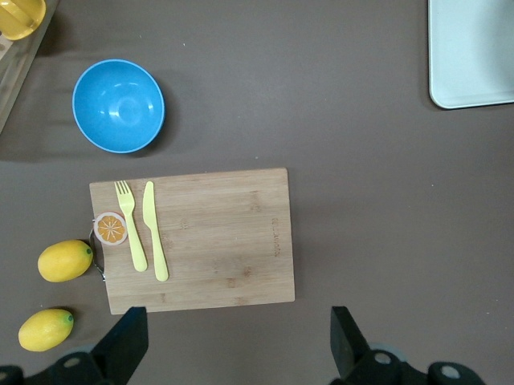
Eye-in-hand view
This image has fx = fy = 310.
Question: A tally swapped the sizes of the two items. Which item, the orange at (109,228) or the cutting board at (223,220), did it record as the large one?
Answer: the orange

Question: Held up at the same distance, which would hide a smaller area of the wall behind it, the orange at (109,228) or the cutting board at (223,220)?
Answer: the orange

